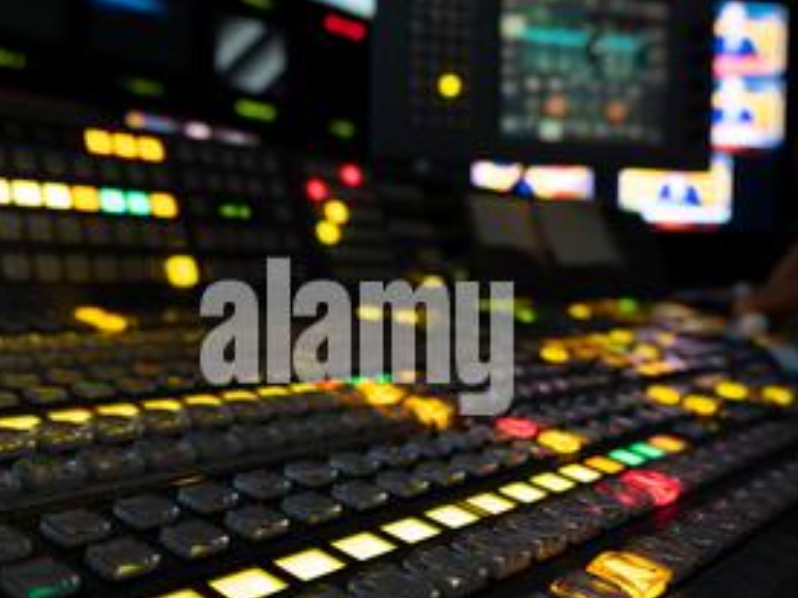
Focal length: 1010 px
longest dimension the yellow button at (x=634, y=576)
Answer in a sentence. The physical length of the yellow button at (x=634, y=576) comes to roughly 1.8 cm.
